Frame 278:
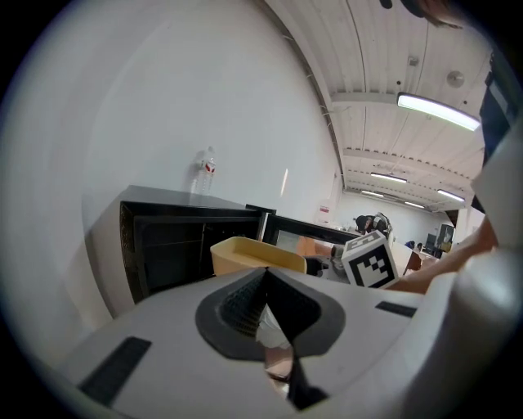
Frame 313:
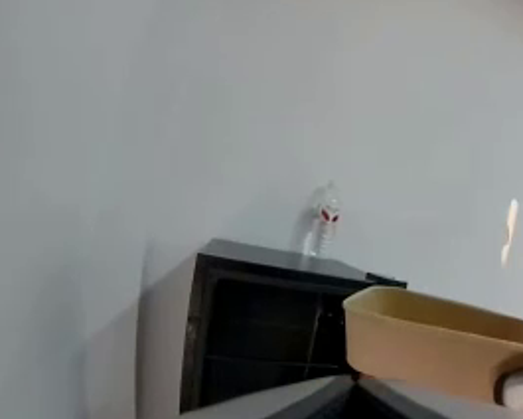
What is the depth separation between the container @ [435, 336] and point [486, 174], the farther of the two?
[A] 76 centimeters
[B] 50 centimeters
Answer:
A
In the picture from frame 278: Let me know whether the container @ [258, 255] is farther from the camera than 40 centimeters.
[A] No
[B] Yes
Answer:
A
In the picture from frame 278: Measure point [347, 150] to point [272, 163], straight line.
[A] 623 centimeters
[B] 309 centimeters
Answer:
B
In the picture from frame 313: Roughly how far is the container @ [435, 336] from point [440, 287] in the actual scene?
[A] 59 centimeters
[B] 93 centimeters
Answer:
B
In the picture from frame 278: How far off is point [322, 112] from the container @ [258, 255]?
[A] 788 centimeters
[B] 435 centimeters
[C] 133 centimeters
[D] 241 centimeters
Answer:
D
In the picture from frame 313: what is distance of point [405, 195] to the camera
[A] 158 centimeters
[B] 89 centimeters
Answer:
B
